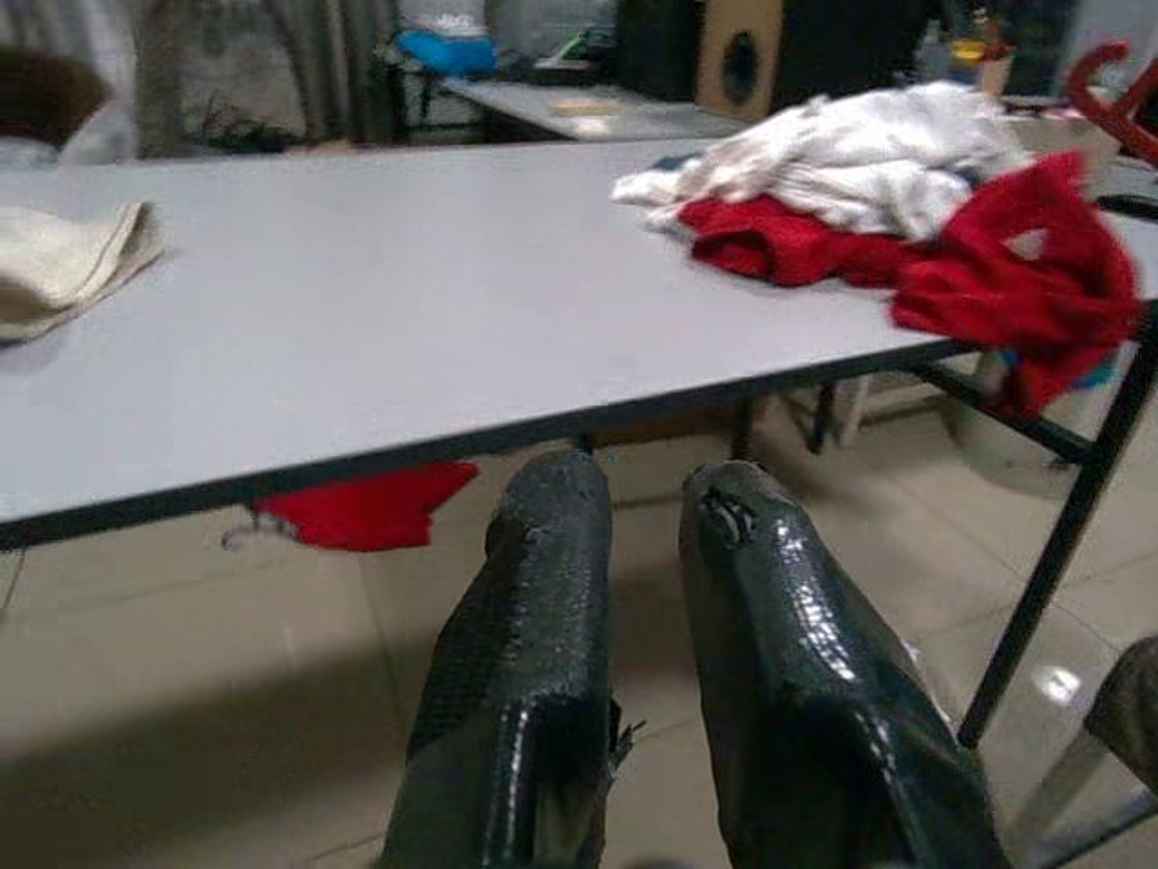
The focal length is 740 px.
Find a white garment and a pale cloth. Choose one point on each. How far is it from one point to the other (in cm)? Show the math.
White garment: at (878, 162), depth: about 58.4 cm
Pale cloth: at (62, 267), depth: about 53.0 cm
Difference in the image plane: about 62.0 cm
Depth difference = 58.4 - 53.0 = 5.4 cm
Distance = sqrt(difference in the image plane^2 + depth difference^2) = sqrt(62.0^2 + 5.4^2) = 62.2 cm
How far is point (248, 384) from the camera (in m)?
0.405
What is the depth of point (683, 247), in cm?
63.2
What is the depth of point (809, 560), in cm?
7.1
